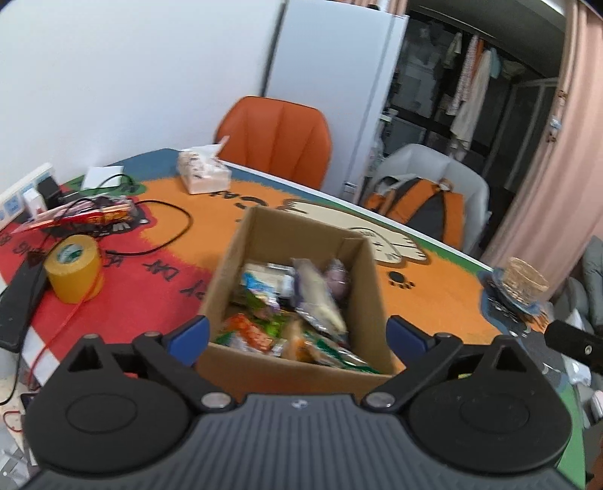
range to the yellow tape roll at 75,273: 9.4 inches
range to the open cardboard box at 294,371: 7.1 inches
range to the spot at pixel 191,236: 16.6 inches
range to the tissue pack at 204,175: 20.4 inches
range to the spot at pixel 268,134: 42.5 inches
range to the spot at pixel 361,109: 41.3 inches
